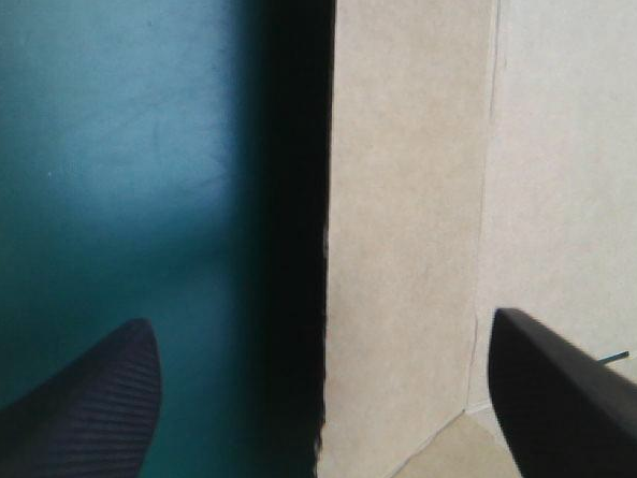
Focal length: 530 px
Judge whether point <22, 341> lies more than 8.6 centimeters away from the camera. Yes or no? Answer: Yes
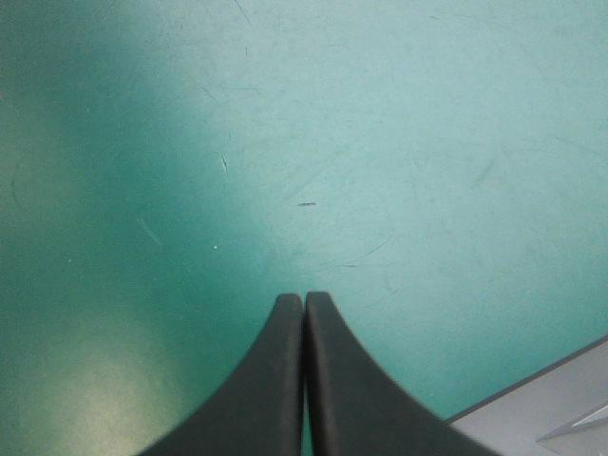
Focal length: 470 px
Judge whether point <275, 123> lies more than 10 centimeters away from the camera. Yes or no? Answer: Yes
